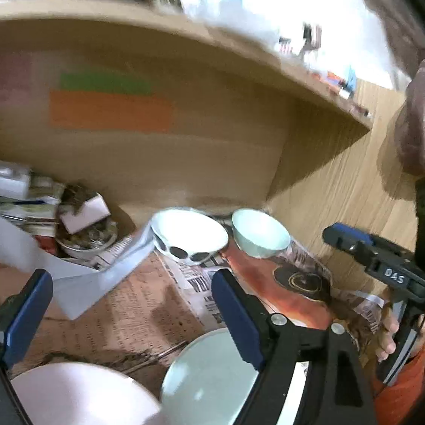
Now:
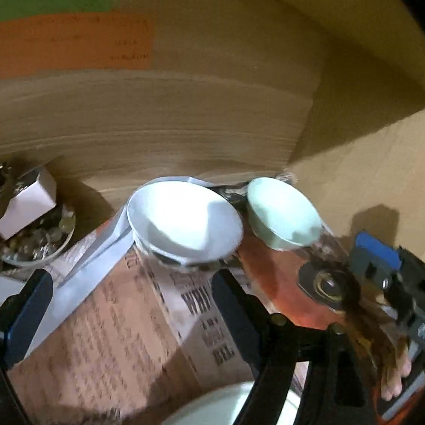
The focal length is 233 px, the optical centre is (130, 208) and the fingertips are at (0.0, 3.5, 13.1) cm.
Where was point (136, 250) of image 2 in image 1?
[156, 252]
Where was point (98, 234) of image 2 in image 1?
[132, 238]
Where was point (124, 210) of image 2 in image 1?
[147, 226]
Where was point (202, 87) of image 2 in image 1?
[203, 146]
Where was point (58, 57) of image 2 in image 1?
[115, 121]
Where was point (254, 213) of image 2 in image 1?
[238, 232]
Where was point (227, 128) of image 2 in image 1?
[218, 173]
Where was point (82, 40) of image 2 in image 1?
[131, 112]
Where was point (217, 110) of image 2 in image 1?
[211, 161]
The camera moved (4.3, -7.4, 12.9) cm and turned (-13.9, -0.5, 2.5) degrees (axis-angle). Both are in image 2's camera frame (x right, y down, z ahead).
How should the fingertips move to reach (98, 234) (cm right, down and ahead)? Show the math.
In image 1: (132, 238)
Lens distortion: small
With the camera's turn undone = (132, 238) rotated by (13.9, 0.5, -2.5) degrees = (134, 181)
Shift in y = 181 − 234 = -53 px
Pixels from centre = 181 − 208 = -27 px
Depth = (focal length × move down − pixels from centre × move ahead) / shift = (233 × (-7.4) − (-27) × 12.9) / (-53) = (-1724.2 − (-348.3)) / (-53) = -1375.9 / (-53) = 26.0 cm
Right of the camera = (x − centre x) × depth / focal length = (98 − 130) × 26.0 / 233 = -3.6 cm
Down from the camera = (y − centre y) × depth / focal length = (234 − 208) × 26.0 / 233 = 2.9 cm
Offset = (right, down, depth) − fingertips = (-3.6, 2.9, 26.0) − (0.0, 3.5, 13.1) = (-3.6, -0.6, 12.9) cm
Would the fingertips close on that exact spot? no
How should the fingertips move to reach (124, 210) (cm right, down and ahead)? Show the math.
In image 1: (147, 226)
Lens distortion: small
With the camera's turn undone = (147, 226) rotated by (13.9, 0.5, -2.5) degrees = (149, 168)
Shift in y = 168 − 210 = -42 px
Pixels from centre = 168 − 208 = -40 px
Depth = (focal length × move down − pixels from centre × move ahead) / shift = (233 × (-7.4) − (-40) × 12.9) / (-42) = (-1724.2 − (-516)) / (-42) = -1208.2 / (-42) = 28.8 cm
Right of the camera = (x − centre x) × depth / focal length = (124 − 130) × 28.8 / 233 = -0.7 cm
Down from the camera = (y − centre y) × depth / focal length = (210 − 208) × 28.8 / 233 = 0.2 cm
Offset = (right, down, depth) − fingertips = (-0.7, 0.2, 28.8) − (0.0, 3.5, 13.1) = (-0.7, -3.3, 15.7) cm
Would the fingertips close on that exact spot? no
